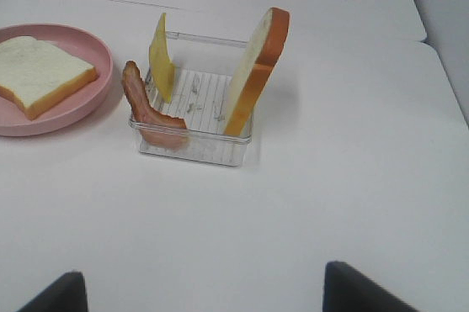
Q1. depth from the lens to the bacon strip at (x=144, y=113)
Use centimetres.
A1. 45.3

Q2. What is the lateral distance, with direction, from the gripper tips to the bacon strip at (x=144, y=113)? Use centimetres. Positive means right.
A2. -5.2

